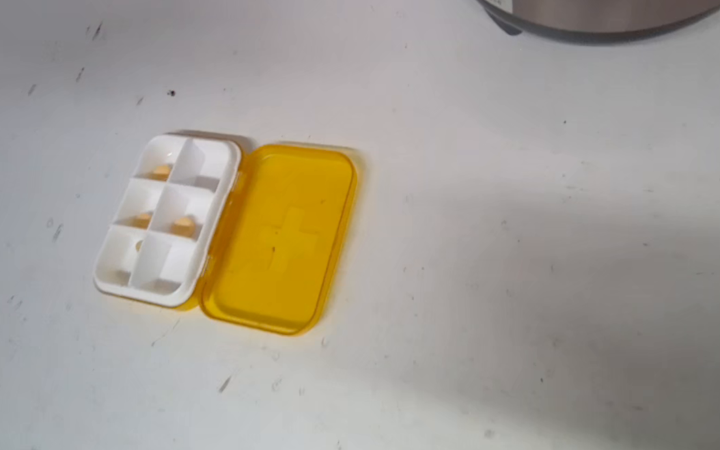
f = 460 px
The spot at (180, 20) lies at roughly 364 mm from the camera.
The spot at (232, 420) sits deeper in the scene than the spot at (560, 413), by 50 mm.
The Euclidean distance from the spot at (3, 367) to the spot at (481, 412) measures 277 mm.
